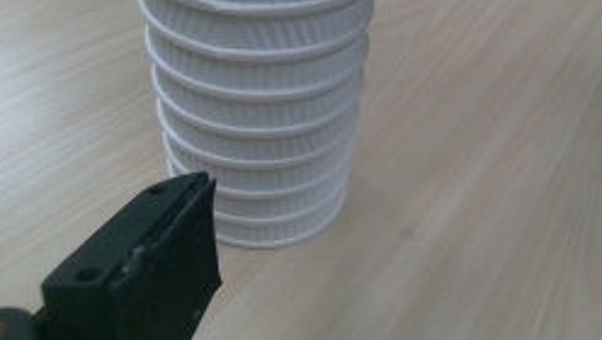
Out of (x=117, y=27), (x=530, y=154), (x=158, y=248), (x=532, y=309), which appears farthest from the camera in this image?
(x=117, y=27)

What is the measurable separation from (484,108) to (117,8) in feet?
0.792

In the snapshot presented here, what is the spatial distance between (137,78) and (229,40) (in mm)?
163

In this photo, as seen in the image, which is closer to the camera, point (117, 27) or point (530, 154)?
point (530, 154)

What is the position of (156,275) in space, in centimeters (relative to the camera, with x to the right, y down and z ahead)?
(-1.9, 1.4, 7.5)

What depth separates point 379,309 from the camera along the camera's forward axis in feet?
0.660

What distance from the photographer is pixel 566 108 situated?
0.300m

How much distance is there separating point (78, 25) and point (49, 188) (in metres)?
0.139

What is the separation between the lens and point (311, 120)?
18.0cm

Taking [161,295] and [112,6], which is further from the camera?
[112,6]

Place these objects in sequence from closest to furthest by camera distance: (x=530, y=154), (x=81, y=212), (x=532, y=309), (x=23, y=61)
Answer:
1. (x=532, y=309)
2. (x=81, y=212)
3. (x=530, y=154)
4. (x=23, y=61)

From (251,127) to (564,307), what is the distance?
5.65 inches

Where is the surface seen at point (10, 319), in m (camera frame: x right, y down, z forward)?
(-0.034, 0.018, 0.067)

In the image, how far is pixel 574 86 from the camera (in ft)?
1.043

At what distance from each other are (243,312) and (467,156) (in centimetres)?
14.0

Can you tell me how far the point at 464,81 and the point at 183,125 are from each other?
19.4cm

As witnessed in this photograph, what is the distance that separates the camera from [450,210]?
0.239 m

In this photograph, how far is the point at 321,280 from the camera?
21.0 centimetres

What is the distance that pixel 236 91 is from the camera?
16.6 cm

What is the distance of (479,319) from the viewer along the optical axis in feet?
0.653

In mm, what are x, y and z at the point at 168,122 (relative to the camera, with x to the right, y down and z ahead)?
(-47, -17, 196)

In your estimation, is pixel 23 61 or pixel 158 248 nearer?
pixel 158 248

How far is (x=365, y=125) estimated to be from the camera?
0.281 metres
